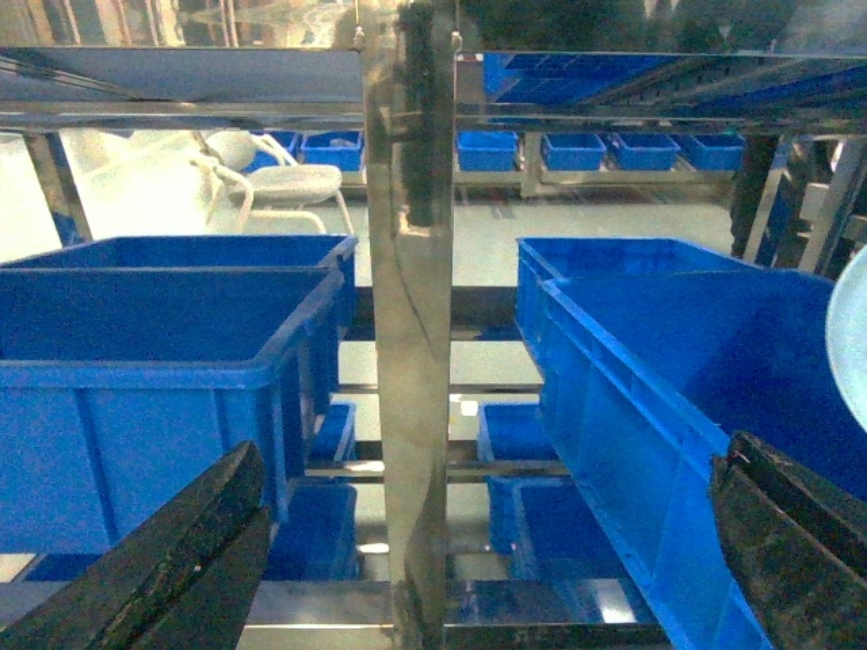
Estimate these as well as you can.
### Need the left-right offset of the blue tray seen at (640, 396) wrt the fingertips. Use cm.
right by 13.2

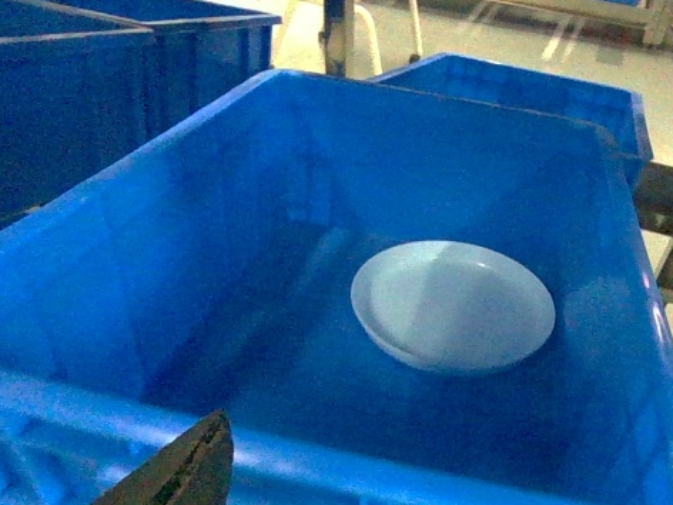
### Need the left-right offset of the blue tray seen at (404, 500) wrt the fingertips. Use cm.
left by 1.4

